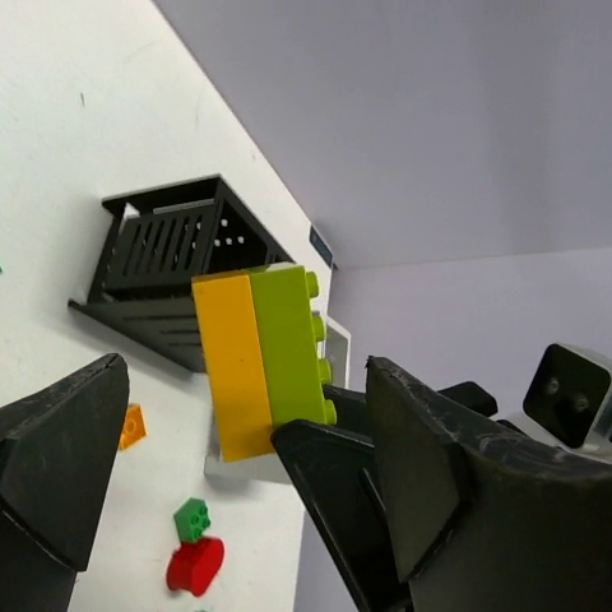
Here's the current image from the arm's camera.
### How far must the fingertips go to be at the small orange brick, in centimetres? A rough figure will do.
~34 cm

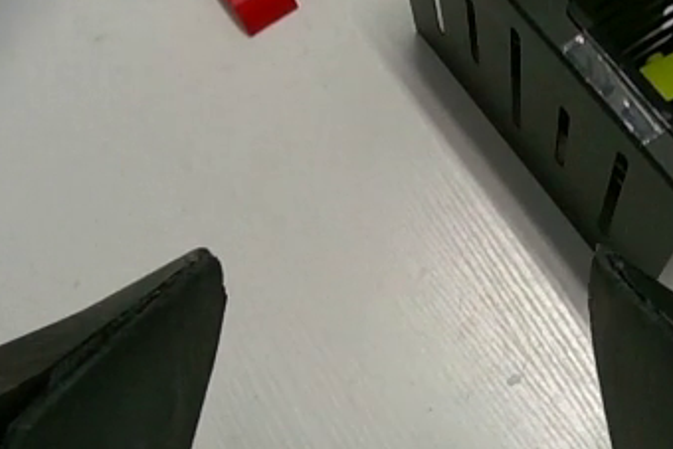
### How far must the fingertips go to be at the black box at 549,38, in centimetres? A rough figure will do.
~14 cm

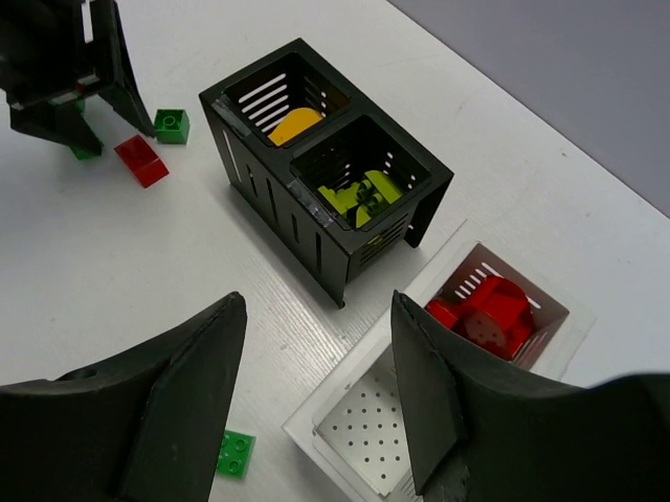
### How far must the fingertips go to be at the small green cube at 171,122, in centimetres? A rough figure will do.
~40 cm

